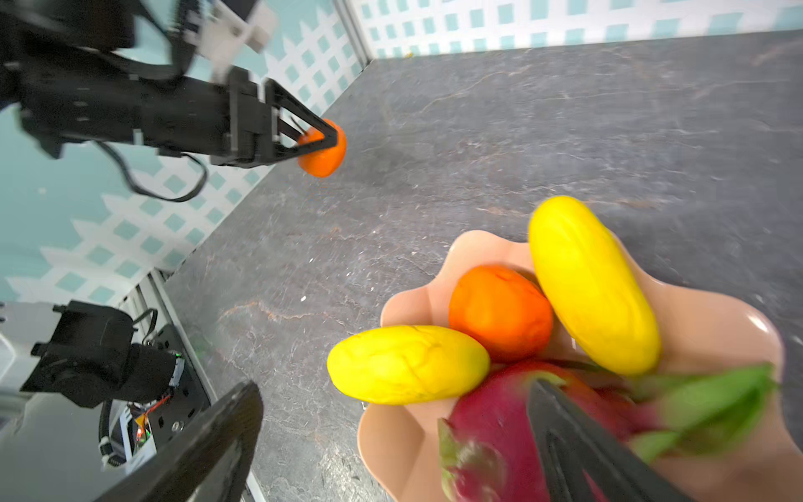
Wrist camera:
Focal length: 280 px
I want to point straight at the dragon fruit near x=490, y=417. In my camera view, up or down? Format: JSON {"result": "down"}
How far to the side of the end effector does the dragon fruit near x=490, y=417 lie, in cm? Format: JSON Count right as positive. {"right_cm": 6}
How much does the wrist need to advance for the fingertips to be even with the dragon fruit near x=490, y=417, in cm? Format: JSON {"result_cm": 4}
